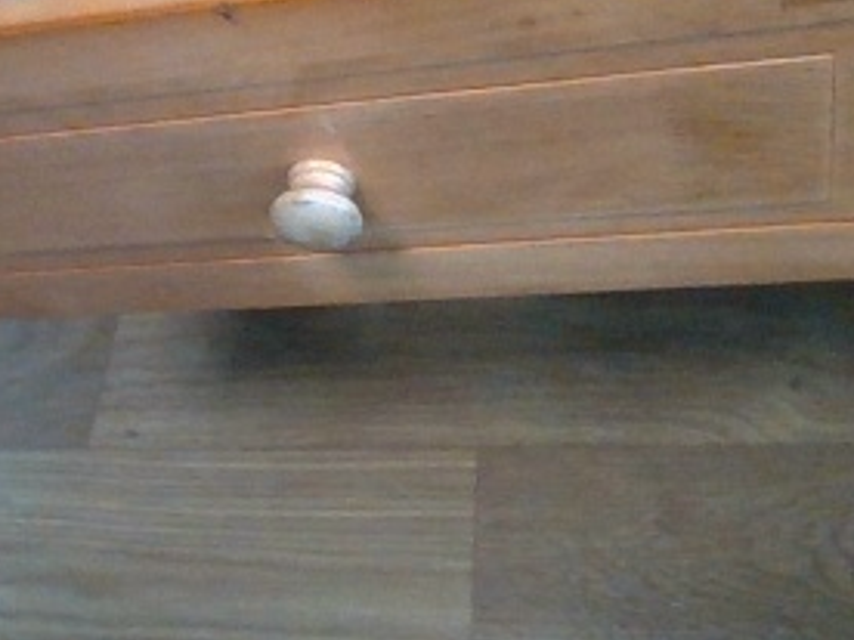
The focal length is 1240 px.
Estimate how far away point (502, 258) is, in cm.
36.2
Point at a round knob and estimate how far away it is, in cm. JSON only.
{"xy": [317, 214], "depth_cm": 32.5}
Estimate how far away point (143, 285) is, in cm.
39.9
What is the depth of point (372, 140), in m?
0.322
